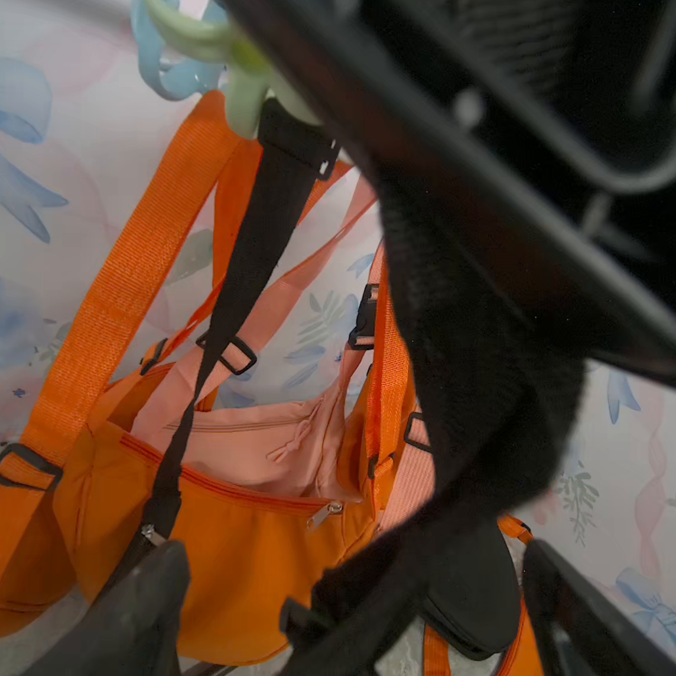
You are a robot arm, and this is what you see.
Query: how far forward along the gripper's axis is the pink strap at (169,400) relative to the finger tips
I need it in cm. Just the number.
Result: 23.0
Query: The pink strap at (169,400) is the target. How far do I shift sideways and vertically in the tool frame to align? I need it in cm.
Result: 16.8 left, then 12.6 down
